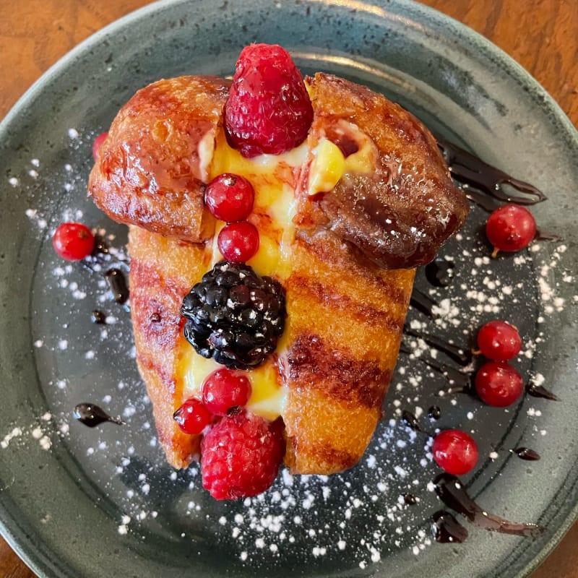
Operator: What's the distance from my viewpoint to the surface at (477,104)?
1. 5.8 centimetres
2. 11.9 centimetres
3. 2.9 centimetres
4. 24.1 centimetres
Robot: 4
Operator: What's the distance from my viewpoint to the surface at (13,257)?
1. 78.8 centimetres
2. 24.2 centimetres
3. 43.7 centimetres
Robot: 2
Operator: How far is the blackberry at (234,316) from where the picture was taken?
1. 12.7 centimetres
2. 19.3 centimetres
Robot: 2
